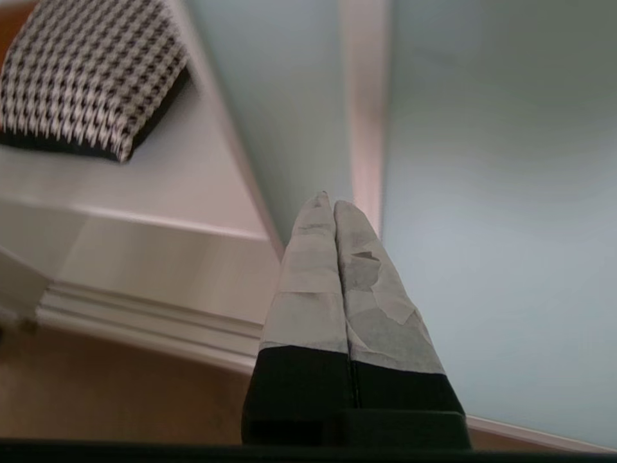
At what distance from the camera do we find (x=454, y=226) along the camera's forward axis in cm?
26.6

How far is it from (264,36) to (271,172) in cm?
10.9

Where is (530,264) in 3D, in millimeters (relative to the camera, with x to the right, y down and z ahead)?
(151, 23, 288)

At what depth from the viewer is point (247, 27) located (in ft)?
0.617

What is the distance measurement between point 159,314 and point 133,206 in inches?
19.42

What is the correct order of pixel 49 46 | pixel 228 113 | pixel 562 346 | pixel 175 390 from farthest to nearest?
pixel 175 390, pixel 49 46, pixel 562 346, pixel 228 113

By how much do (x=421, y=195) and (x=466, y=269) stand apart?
0.096m

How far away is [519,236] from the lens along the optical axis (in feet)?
0.859

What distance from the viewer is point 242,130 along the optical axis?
253 millimetres

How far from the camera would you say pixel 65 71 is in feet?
1.696

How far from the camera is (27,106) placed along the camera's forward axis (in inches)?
20.86

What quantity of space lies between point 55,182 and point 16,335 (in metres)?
0.707

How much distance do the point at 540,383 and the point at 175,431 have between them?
2.460ft

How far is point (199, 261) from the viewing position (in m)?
1.020

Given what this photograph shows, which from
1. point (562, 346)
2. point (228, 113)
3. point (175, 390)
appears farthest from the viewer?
point (175, 390)

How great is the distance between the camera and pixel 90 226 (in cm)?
109.7

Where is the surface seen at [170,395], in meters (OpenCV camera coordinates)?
(-0.324, 0.383, 0.948)

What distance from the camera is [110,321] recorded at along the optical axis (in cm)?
98.4

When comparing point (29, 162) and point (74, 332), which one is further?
point (74, 332)

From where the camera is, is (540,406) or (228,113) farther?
(540,406)

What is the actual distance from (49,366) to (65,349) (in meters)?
0.053

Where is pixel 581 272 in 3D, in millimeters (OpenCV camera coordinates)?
(181, 27, 281)

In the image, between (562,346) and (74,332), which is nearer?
(562,346)
